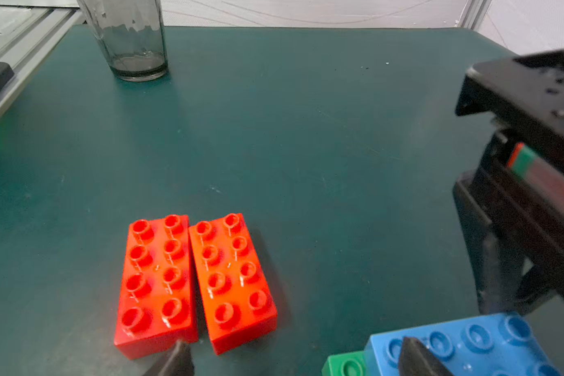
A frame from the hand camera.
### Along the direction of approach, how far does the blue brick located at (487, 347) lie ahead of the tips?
1.2 centimetres.

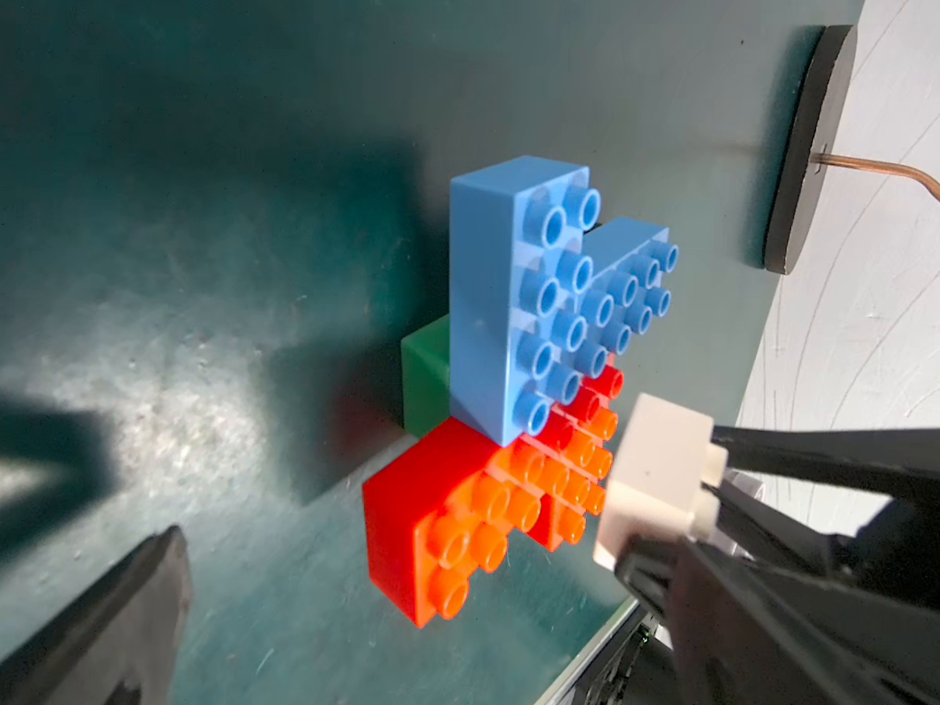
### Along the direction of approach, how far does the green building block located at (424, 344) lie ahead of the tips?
6.2 centimetres.

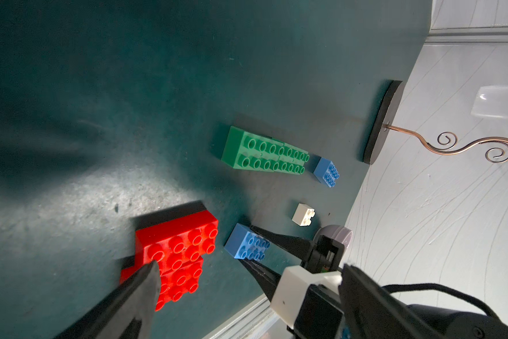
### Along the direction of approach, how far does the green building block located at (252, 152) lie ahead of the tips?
9.9 centimetres.

